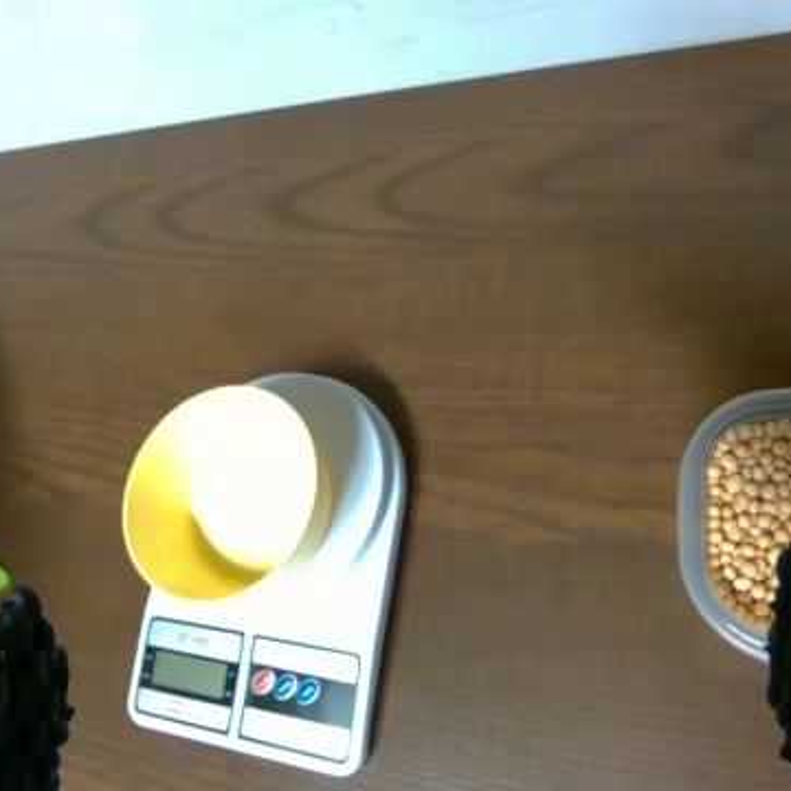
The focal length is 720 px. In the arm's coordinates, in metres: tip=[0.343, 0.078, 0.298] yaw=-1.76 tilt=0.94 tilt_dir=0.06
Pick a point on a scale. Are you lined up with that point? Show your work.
Scale: pixel (253, 682)
Going straight down, the gripper lands at: (597, 730)
Offset right in the image: about -0.184 m
Offset up in the image: about 0.025 m
Image right, in the arm's axes = (cos(yaw), sin(yaw)) = (cos(-1.76), sin(-1.76)) = (-0.188, -0.982)
Image up, in the arm's axes = (-sin(yaw), cos(yaw)) = (0.982, -0.188)
Move = offset right * image right + offset up * image up = -0.184 * (-0.188, -0.982) + 0.025 * (0.982, -0.188) = (0.059, 0.176) m
Goal = tip + move = (0.343, 0.078) + (0.059, 0.176) = (0.402, 0.254) m
Length of the move = sqrt(0.059^2 + 0.176^2) = 0.186 m
Lined up (within 0.02 m)? 0.186 >= 0.02, so no
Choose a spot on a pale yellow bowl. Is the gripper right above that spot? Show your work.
Pale yellow bowl: pixel (229, 504)
Going straight down, the gripper lands at: (597, 730)
Offset right in the image: about -0.194 m
Offset up in the image: about 0.122 m
Image right, in the arm's axes = (cos(yaw), sin(yaw)) = (cos(-1.76), sin(-1.76)) = (-0.188, -0.982)
Image up, in the arm's axes = (-sin(yaw), cos(yaw)) = (0.982, -0.188)
Move = offset right * image right + offset up * image up = -0.194 * (-0.188, -0.982) + 0.122 * (0.982, -0.188) = (0.156, 0.168) m
Goal = tip + move = (0.343, 0.078) + (0.156, 0.168) = (0.499, 0.246) m
Length of the move = sqrt(0.156^2 + 0.168^2) = 0.229 m
Lined up (within 0.02 m)? 0.229 >= 0.02, so no
